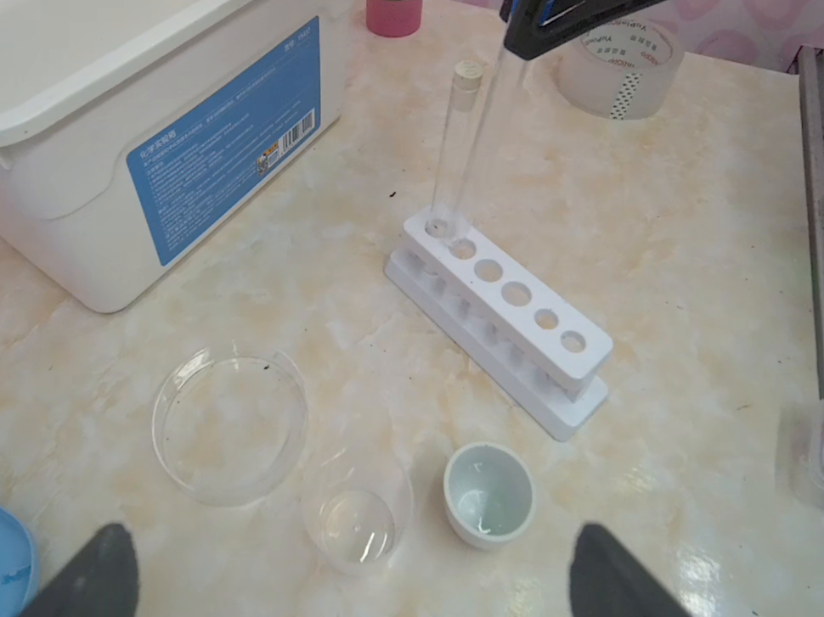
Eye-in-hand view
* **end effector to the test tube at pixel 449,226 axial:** 26 centimeters.
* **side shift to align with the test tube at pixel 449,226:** 7 centimeters right.
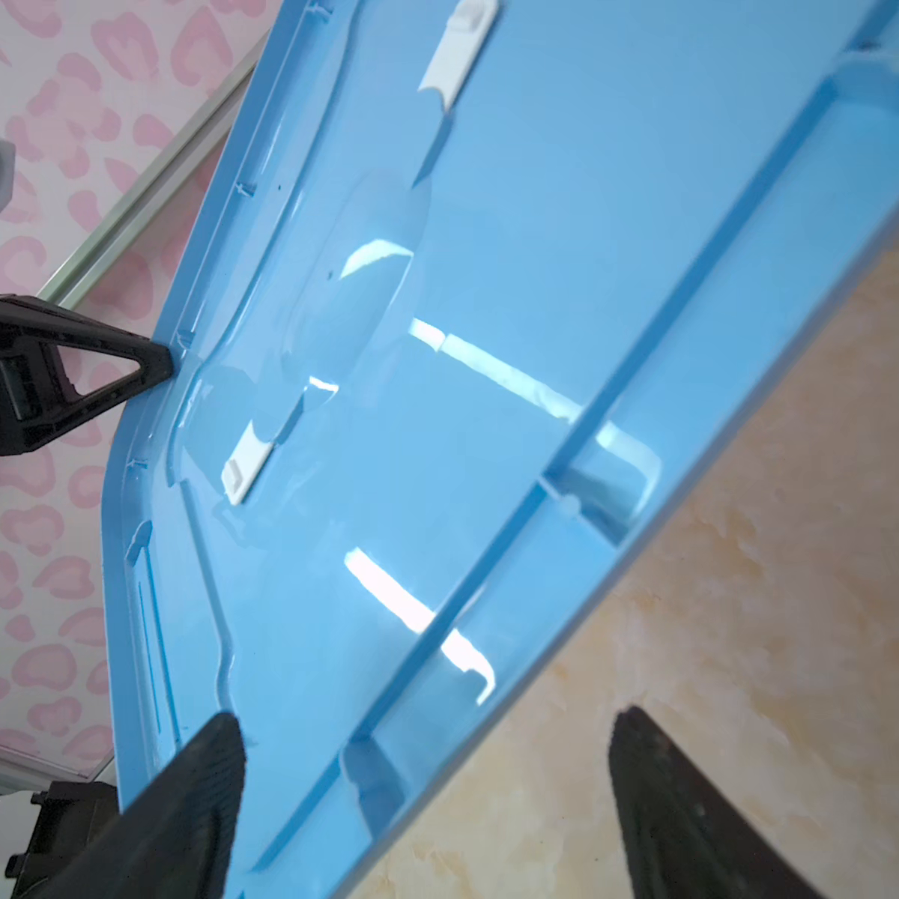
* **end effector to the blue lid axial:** 5 centimeters.
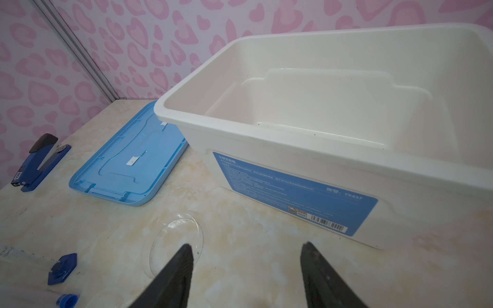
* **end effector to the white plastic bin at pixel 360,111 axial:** 23 centimeters.
